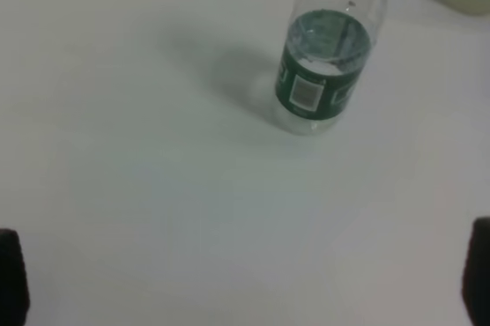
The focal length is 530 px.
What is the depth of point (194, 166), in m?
0.389
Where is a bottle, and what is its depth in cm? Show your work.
Position in the image: (337, 16)
Endpoints: (292, 15), (376, 39)
Apparent span = √((376 - 292)² + (39 - 15)²) = 87 px
True span ≈ 5.6 cm
Depth = focal length · true span / apparent span = 530 · 5.6 / 87 = 34.1 cm
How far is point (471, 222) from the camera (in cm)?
36.9
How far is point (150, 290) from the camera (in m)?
0.329
